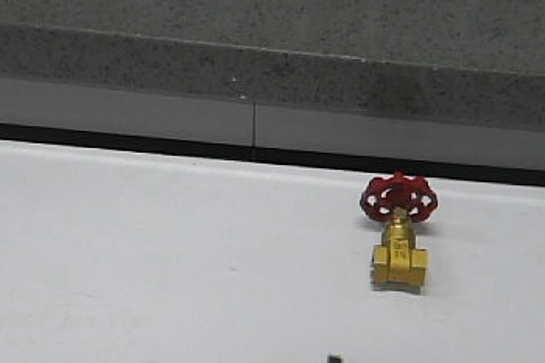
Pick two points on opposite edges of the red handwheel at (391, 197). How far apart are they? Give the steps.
True size ≈ 5.2 cm
Endpoints: (362, 197), (436, 197)
Apparent size = 436 − 362 = 74 px
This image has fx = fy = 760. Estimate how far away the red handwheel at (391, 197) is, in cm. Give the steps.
Depth = focal length × true size ÷ apparent size = 760 × 5.2 ÷ 74 = 53.4 cm
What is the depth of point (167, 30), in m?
0.519
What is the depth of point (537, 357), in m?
0.455
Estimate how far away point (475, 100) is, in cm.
52.5
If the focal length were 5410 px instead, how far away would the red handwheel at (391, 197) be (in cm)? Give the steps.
Depth = focal length × true size ÷ apparent size = 5410 × 5.2 ÷ 74 = 380.2 cm
